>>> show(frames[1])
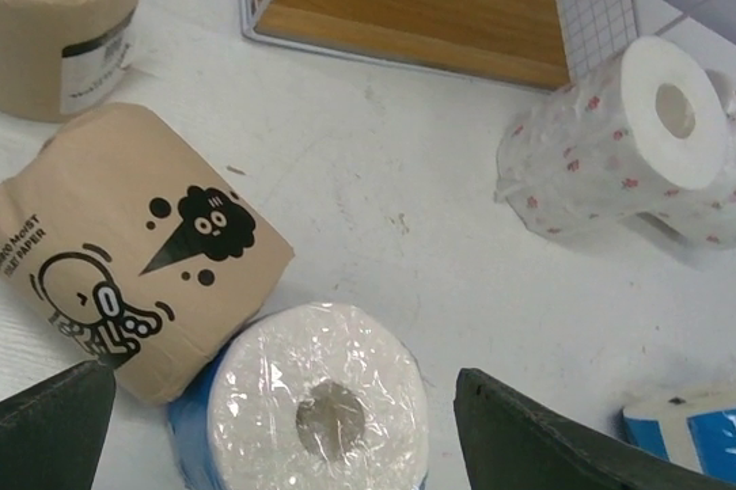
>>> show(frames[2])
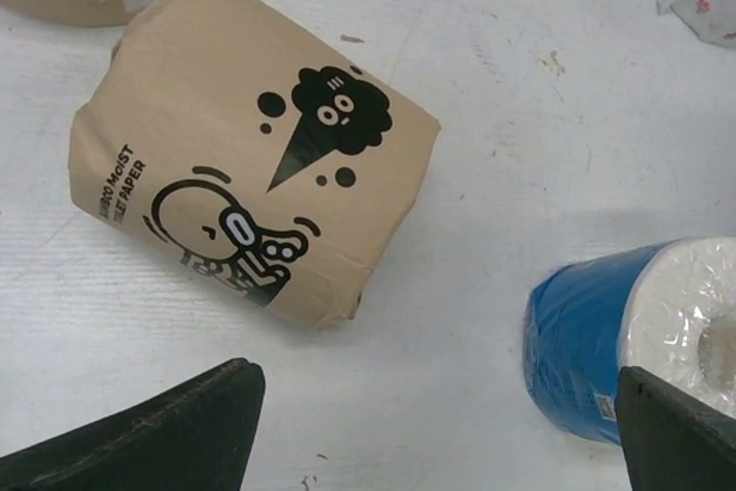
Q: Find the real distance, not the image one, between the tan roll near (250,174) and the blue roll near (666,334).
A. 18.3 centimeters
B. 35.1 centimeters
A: A
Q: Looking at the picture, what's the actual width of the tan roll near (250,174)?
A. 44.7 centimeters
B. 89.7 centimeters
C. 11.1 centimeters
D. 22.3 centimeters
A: C
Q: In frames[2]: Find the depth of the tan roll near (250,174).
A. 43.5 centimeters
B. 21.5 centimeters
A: B
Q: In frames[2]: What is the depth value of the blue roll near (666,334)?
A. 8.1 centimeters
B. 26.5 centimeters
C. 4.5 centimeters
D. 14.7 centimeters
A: B
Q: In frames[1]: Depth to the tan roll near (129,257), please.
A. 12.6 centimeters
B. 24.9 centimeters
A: B
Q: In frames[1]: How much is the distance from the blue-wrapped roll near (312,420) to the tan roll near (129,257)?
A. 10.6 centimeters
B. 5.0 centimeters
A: A
